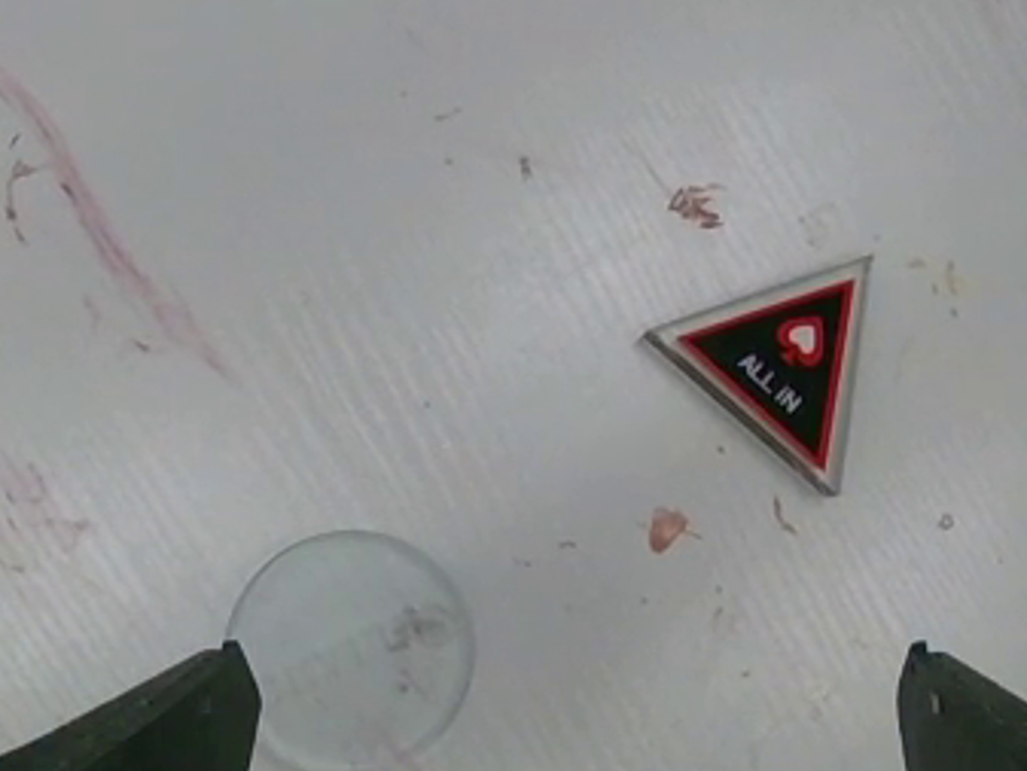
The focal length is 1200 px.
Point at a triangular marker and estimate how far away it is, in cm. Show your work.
Location: (769, 358)
Edge pixels: (655, 348), (851, 375)
Size in the image = √((851 - 655)² + (375 - 348)²) = 198 px
Physical size ≈ 5.7 cm
Depth = focal length × physical size / size in the image = 1200 × 5.7 / 198 = 34.5 cm
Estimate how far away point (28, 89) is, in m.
0.297
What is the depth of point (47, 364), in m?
0.296
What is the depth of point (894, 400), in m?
0.349
